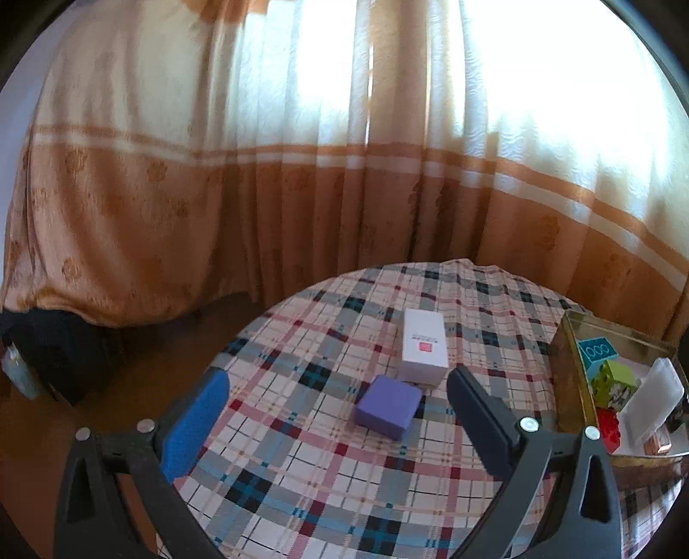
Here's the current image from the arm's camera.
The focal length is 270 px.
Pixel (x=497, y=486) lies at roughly 12.2cm from the camera.
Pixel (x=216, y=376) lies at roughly 9.2cm from the camera.
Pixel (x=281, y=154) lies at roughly 77.5cm from the camera.
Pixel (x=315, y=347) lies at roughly 23.5cm from the camera.
